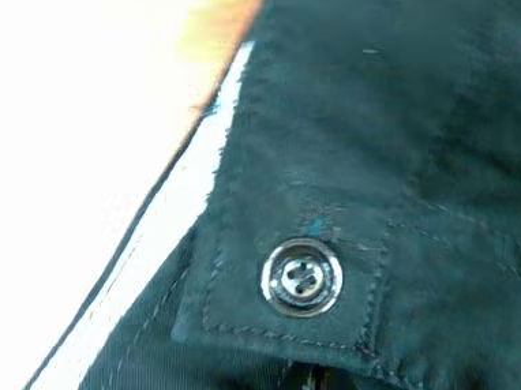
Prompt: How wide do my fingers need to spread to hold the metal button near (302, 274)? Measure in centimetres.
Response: about 1.7 centimetres

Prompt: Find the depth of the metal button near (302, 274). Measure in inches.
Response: about 3.7 inches

